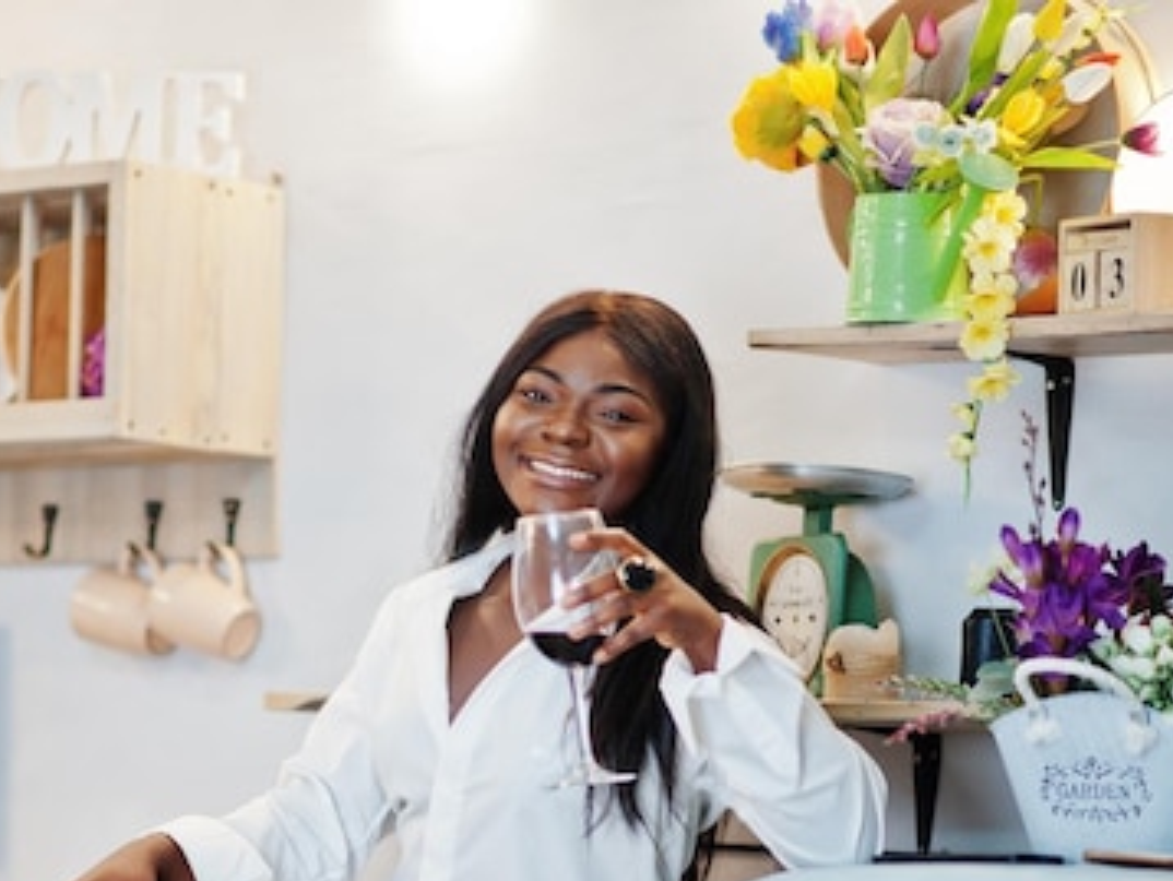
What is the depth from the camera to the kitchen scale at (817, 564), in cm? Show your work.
Edge pixels: (817, 464), (818, 693)
Real span across the line of sight ≈ 23.2 cm
Span in pixels = √((818 − 817)² + (693 − 464)²) = 229 px
Focal length ≈ 3020 px
Distance = focal length × real span / span in pixels = 3020 × 23.2 / 229 = 306.0 cm
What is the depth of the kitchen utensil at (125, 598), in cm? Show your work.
Edge pixels: (128, 543), (161, 655)
Real span across the line of sight ≈ 14.4 cm
Span in pixels = √((161 − 128)² + (655 − 543)²) = 117 px
Distance = focal length × real span / span in pixels = 3020 × 14.4 / 117 = 371.7 cm
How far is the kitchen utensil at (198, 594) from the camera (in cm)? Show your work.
Edge pixels: (210, 541), (210, 656)
Real span across the line of sight ≈ 13.8 cm
Span in pixels = 656 − 541 = 115 px
Distance = focal length × real span / span in pixels = 3020 × 13.8 / 115 = 362.4 cm
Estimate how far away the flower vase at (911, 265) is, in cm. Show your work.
Edge pixels: (904, 191), (904, 324)
Real span across the line of sight ≈ 12.6 cm
Span in pixels = 324 − 191 = 133 px
Distance = focal length × real span / span in pixels = 3020 × 12.6 / 133 = 286.1 cm
